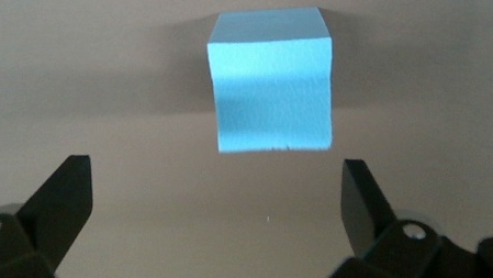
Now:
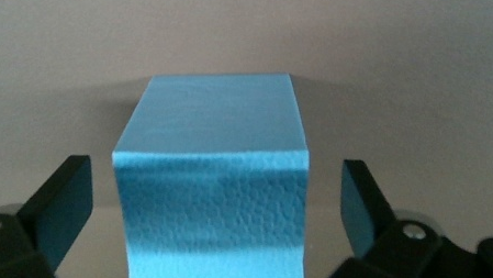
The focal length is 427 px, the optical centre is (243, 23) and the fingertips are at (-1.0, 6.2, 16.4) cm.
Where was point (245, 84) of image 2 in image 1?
[286, 13]
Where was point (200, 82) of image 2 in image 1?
[255, 14]
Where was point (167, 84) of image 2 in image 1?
[232, 16]
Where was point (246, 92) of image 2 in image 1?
[287, 17]
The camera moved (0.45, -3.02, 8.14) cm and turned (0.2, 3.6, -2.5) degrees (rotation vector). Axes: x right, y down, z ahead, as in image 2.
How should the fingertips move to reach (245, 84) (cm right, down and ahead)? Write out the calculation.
In image 1: (286, 13)
Lens distortion: small
Corrected for the turn = (286, 13) rotated by (-0.2, -3.6, 2.5) degrees = (259, 16)
Shift in y = 16 - 84 = -68 px
Pixels from centre = 16 - 23 = -7 px
Depth = (focal length * move down - pixels from centre * move ahead) / shift = (427 * (-3.02) - (-7) * 8.14) / (-68) = (-1289.54 - (-56.98)) / (-68) = -1232.56 / (-68) = 18.1 cm
Right of the camera = (x - centre x) * depth / focal length = (245 - 243) * 18.1 / 427 = 0.1 cm
Down from the camera = (y - centre y) * depth / focal length = (84 - 23) * 18.1 / 427 = 2.6 cm
From the fingertips = (right, down, depth) - fingertips = (0.1, 2.6, 18.1) - (-1.0, 6.2, 16.4) = (1.1, -3.6, 1.7) cm
Between the fingers? no
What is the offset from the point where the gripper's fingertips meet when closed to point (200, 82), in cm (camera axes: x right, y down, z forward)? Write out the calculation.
In image 1: (255, 14)
Lens distortion: small
Corrected for the turn = (255, 14) rotated by (-0.2, -3.6, 2.5) degrees = (229, 15)
Shift in y = 15 - 82 = -67 px
Pixels from centre = 15 - 23 = -8 px
Depth = (focal length * move down - pixels from centre * move ahead) / shift = (427 * (-3.02) - (-8) * 8.14) / (-67) = (-1289.54 - (-65.12)) / (-67) = -1224.42 / (-67) = 18.3 cm
Right of the camera = (x - centre x) * depth / focal length = (200 - 243) * 18.3 / 427 = -1.8 cm
Down from the camera = (y - centre y) * depth / focal length = (82 - 23) * 18.3 / 427 = 2.5 cm
From the fingertips = (right, down, depth) - fingertips = (-1.8, 2.5, 18.3) - (-1.0, 6.2, 16.4) = (-0.8, -3.7, 1.9) cm
Between the fingers? no
